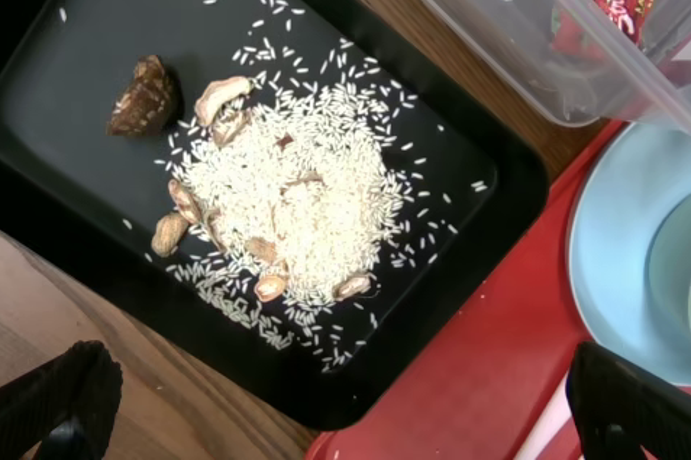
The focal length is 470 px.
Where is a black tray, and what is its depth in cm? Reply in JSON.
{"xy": [19, 71], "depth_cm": 24.2}
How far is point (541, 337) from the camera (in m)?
0.291
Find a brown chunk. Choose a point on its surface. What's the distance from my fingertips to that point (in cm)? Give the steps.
Where the fingertips would meet: at (339, 367), depth ~ 9.5 cm
Brown chunk: at (148, 100), depth ~ 22.4 cm
Forward = object depth - fingertip depth = 22.4 - 9.5 = 12.9 cm
Right of the fingertips ~ -9.2 cm
Down from the fingertips ~ -8.2 cm
Straight-line distance = sqrt(forward**2 + right**2 + down**2) = sqrt(12.9**2 + (-9.2)**2 + (-8.2)**2) = 17.8 cm
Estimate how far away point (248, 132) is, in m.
0.252
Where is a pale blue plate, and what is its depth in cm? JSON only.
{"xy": [654, 168], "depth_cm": 26.9}
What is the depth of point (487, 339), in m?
0.289
